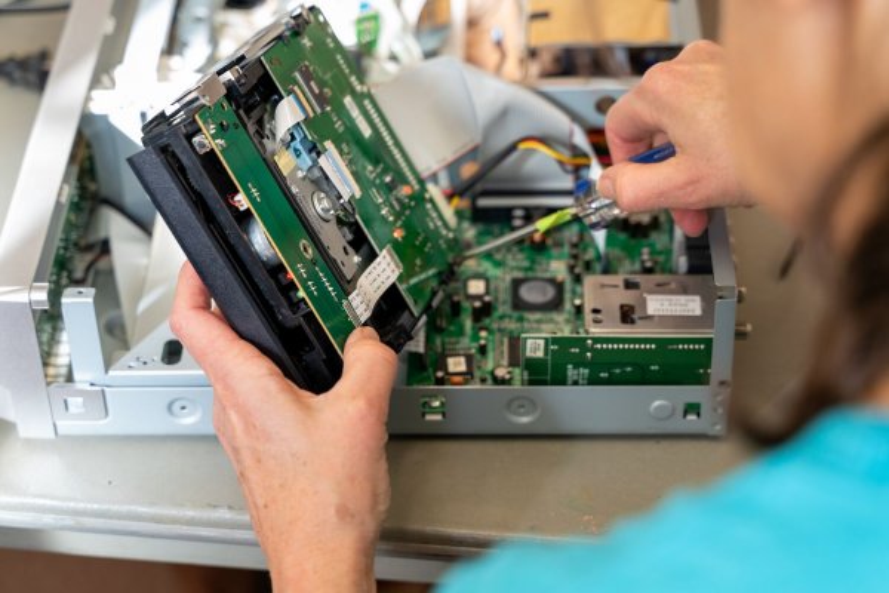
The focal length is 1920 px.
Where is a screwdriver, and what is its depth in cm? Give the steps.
Pixel: (580, 211)
Edges: (460, 260), (674, 154)
Apparent size = √((674 − 460)² + (260 − 154)²) = 239 px
Real size ≈ 12.7 cm
Depth = focal length × real size ÷ apparent size = 1920 × 12.7 ÷ 239 = 102.0 cm
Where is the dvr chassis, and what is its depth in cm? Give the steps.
Pixel: (470, 412)
Edges: (49, 389), (731, 383)
Apparent size = √((731 − 49)² + (389 − 383)²) = 682 px
Real size ≈ 35.5 cm
Depth = focal length × real size ÷ apparent size = 1920 × 35.5 ÷ 682 = 99.9 cm
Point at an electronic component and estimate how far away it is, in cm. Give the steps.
Pixel: (649, 304)
Edges: (584, 304), (713, 304)
Apparent size = 713 − 584 = 129 px
Real size ≈ 6.7 cm
Depth = focal length × real size ÷ apparent size = 1920 × 6.7 ÷ 129 = 99.7 cm
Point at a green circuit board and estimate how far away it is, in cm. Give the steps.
Pixel: (556, 319)
Edges: (425, 325), (710, 337)
Apparent size = √((710 − 425)² + (337 − 325)²) = 285 px
Real size ≈ 15.1 cm
Depth = focal length × real size ÷ apparent size = 1920 × 15.1 ÷ 285 = 101.7 cm
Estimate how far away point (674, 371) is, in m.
0.994
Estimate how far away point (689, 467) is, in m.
1.002
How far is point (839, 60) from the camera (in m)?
0.672
